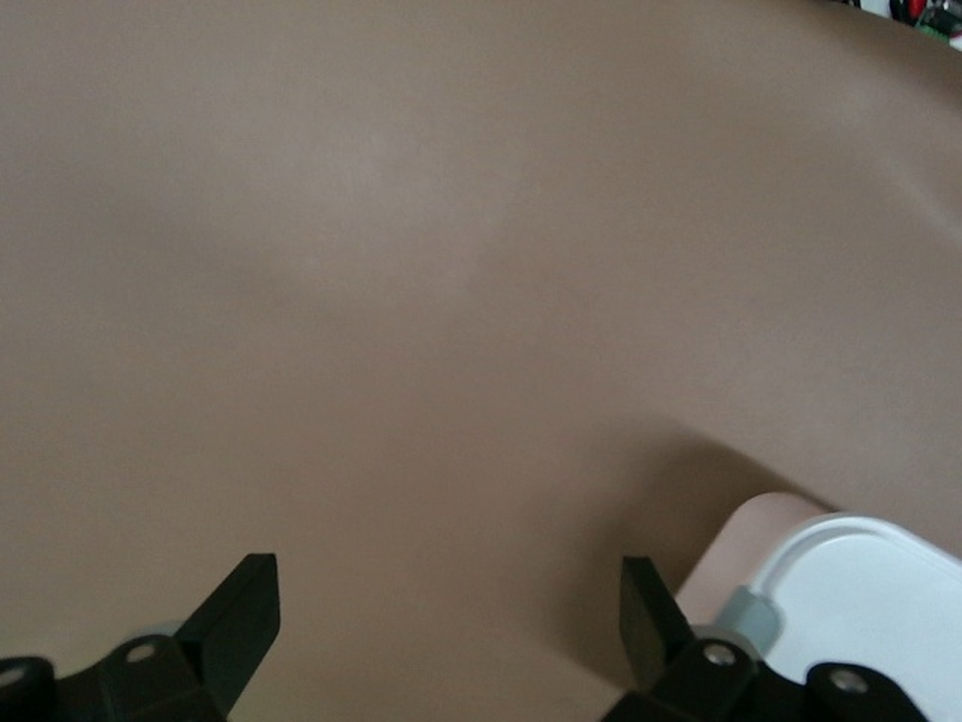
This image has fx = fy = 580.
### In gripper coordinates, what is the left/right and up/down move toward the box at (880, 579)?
right 27.7 cm and down 10.1 cm

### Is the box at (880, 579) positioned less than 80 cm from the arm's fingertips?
yes

